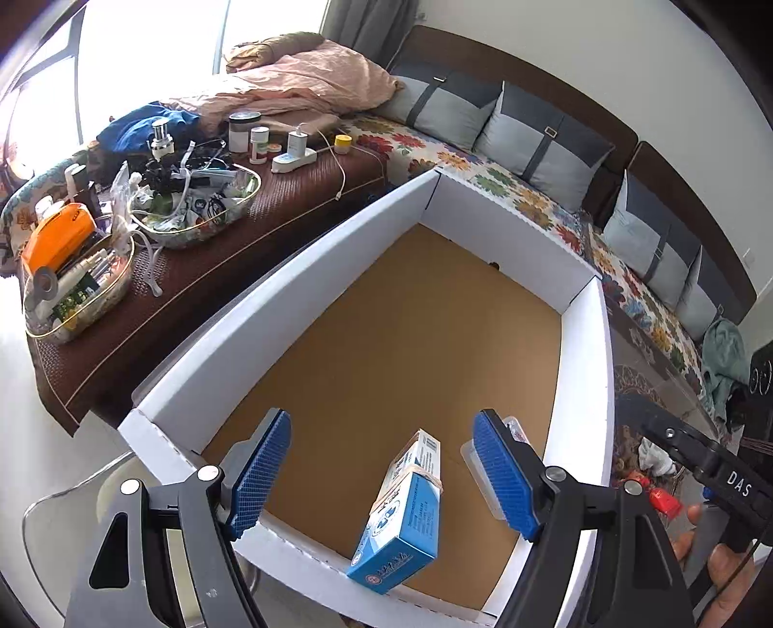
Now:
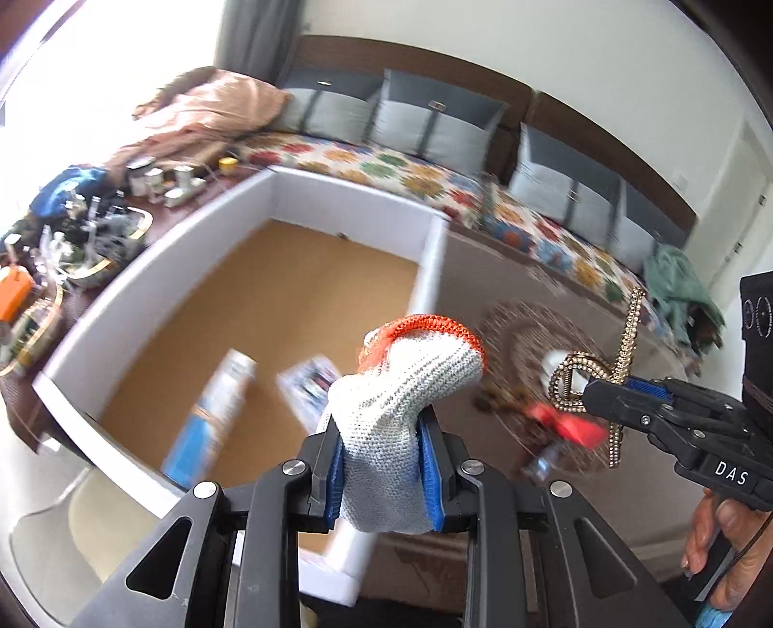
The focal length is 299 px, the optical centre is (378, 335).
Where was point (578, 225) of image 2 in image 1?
[656, 283]
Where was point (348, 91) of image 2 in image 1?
[461, 93]
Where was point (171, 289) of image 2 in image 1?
[326, 292]
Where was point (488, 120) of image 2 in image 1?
[596, 158]
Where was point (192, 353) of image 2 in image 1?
[351, 383]
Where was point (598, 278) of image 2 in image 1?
[668, 343]
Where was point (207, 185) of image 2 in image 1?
[318, 158]
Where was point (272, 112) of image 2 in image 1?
[382, 97]
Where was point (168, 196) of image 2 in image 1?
[275, 160]
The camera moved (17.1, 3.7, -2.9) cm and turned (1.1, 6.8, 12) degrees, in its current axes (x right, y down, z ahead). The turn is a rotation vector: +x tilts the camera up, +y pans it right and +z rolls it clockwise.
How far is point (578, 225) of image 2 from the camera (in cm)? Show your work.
Same point in image 1: (656, 283)
Lens distortion: too large to triangulate
Depth by eye ≈ 108.1 cm
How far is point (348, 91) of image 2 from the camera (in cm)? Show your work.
Same point in image 1: (461, 93)
Lens distortion: too large to triangulate
Depth by eye ≈ 104.5 cm
